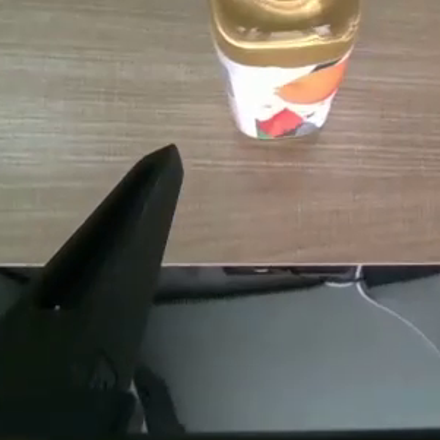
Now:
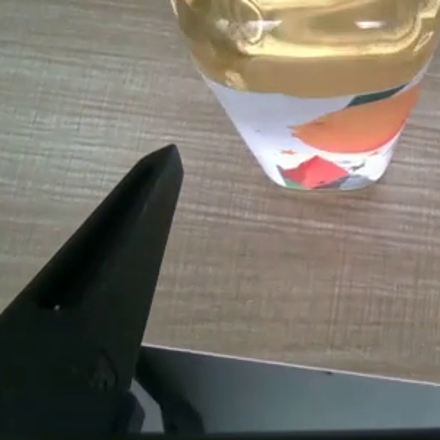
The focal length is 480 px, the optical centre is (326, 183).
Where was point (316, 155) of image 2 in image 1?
[288, 105]
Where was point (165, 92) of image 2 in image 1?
[151, 76]
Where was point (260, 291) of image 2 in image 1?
[245, 216]
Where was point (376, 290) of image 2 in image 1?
[327, 206]
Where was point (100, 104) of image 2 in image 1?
[98, 89]
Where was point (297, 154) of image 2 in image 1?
[276, 105]
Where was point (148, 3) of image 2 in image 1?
[125, 6]
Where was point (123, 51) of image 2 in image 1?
[111, 46]
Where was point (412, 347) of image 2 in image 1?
[357, 241]
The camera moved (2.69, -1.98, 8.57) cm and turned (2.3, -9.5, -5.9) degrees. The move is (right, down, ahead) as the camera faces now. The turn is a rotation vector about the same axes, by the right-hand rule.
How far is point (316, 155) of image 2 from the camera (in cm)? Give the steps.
In image 1: (288, 105)
Lens distortion: small
Corrected for the turn = (288, 105) rotated by (-2.3, 9.5, 5.9) degrees = (375, 125)
Disparity in x = 375 - 316 = 59 px
Pixels from centre = 375 - 326 = 49 px
Depth = (focal length · move right - pixels from centre · move ahead) / disparity = (480 · 2.69 - 49 · 8.57) / 59 = (1291.2 - 419.93) / 59 = 871.27 / 59 = 14.8 cm
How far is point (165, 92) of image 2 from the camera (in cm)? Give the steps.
In image 1: (151, 76)
Lens distortion: small
Corrected for the turn = (151, 76) rotated by (-2.3, 9.5, 5.9) degrees = (248, 88)
Disparity in x = 248 - 165 = 83 px
Pixels from centre = 248 - 326 = -78 px
Depth = (focal length · move right - pixels from centre · move ahead) / disparity = (480 · 2.69 - (-78) · 8.57) / 83 = (1291.2 - (-668.46)) / 83 = 1959.66 / 83 = 23.6 cm
